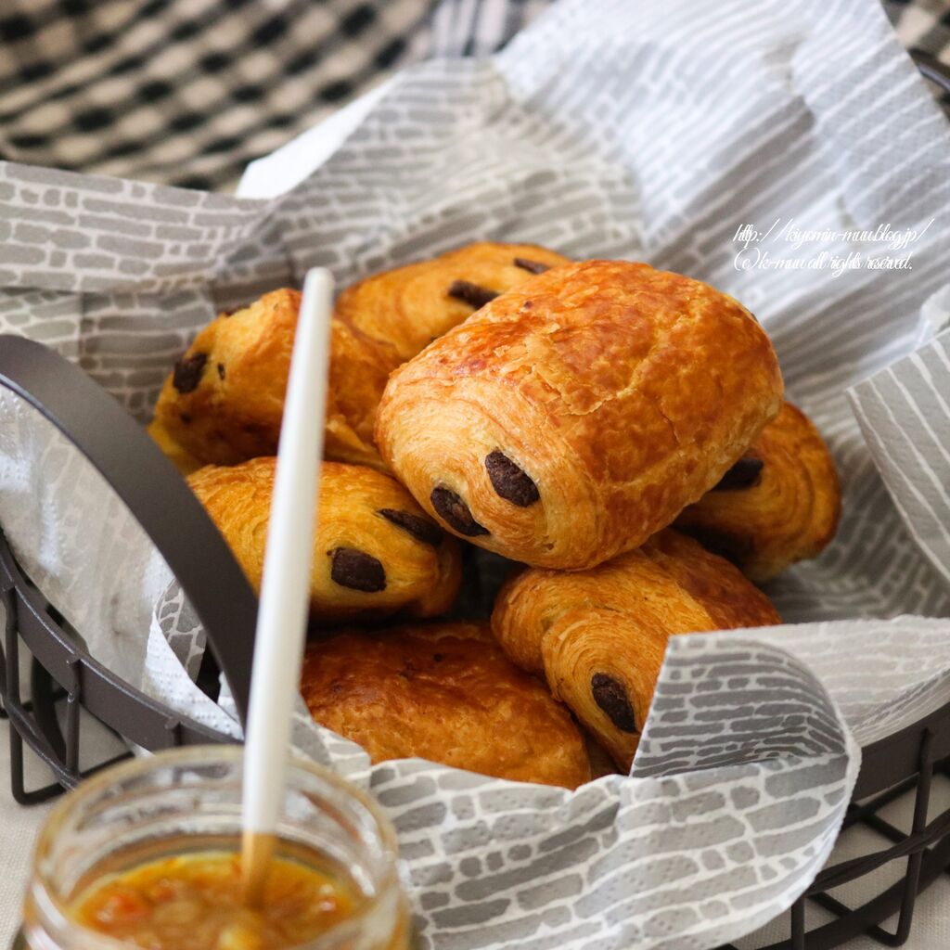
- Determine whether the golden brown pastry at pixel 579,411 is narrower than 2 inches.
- No
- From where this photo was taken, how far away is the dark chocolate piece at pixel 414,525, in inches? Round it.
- Approximately 16 inches
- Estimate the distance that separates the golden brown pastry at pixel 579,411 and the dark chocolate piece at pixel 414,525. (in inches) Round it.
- Approximately 2 inches
